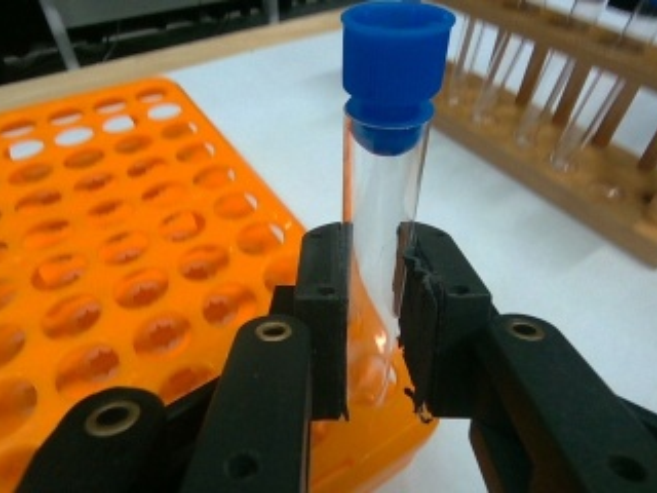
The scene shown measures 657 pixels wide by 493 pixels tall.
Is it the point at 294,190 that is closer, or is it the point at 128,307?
the point at 128,307

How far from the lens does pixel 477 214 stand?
0.255 metres

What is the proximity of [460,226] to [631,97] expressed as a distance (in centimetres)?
12.9

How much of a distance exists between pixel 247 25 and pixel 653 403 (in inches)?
88.03

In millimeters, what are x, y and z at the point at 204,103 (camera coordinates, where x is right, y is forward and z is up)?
(-94, 338, 108)

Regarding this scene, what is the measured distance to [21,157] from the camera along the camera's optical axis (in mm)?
227

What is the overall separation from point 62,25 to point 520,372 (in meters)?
1.738

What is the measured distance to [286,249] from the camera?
0.165 m

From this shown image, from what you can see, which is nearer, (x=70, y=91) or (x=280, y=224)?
(x=280, y=224)

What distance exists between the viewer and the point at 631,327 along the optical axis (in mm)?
202

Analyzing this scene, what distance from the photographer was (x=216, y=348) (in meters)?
0.135

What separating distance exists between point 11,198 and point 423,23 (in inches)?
7.46

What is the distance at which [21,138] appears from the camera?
0.216 metres

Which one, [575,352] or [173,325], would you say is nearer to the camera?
[575,352]

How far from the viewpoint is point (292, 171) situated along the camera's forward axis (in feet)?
0.918

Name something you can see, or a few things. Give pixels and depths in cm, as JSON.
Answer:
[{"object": "blue cap", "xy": [391, 120], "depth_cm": 6.3}, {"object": "orange rack", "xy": [101, 237], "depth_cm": 16.8}]

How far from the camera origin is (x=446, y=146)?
0.992 ft

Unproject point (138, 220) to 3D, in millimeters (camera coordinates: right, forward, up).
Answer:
(-75, 175, 10)
